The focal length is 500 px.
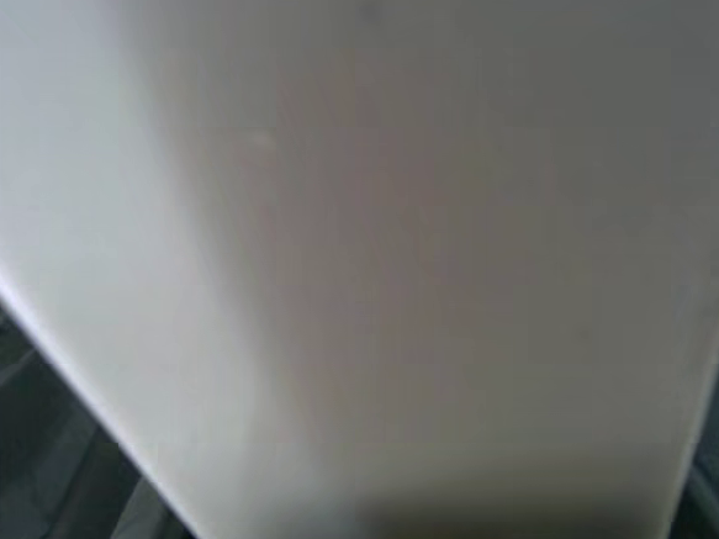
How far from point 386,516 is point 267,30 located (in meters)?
0.06

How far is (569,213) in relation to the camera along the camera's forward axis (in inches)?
1.71

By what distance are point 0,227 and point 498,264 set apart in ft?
0.15

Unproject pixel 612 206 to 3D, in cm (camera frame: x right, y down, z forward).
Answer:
(2.2, -0.5, 4.3)

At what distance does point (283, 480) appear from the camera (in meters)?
0.06

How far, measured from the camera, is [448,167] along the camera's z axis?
0.04 meters

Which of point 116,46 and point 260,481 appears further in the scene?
point 260,481

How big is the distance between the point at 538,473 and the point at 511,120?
4.4 centimetres

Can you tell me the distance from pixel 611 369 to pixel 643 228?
0.02 metres

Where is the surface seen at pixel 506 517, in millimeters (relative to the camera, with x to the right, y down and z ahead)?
(19, 33, 66)

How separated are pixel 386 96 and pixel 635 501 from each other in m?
0.06

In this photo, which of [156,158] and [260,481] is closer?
[156,158]

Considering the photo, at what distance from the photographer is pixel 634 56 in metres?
0.04

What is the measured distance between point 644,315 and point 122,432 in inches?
2.40

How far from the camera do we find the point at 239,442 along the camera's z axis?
0.06 m

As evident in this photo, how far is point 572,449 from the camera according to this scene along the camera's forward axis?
2.34 inches

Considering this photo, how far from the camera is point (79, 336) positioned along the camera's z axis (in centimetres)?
5.3

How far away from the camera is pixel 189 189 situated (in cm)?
4.3

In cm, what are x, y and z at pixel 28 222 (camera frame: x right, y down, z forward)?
(-3.1, -0.4, 4.6)

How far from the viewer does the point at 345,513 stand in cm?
6.7

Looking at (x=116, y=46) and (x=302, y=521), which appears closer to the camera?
(x=116, y=46)
